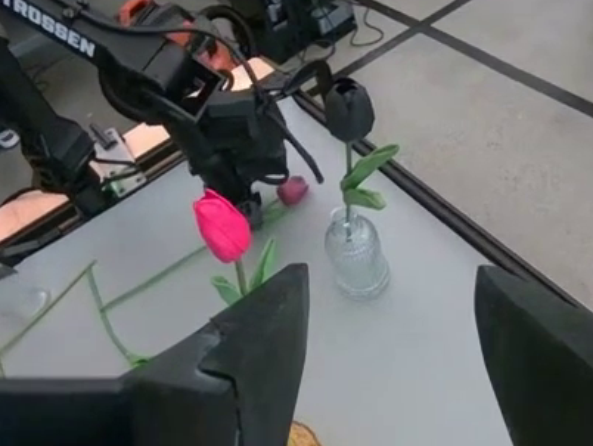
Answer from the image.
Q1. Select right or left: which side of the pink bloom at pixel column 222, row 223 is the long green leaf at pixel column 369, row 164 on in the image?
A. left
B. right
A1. B.

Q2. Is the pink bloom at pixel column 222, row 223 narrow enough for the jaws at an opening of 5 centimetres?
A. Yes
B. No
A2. A.

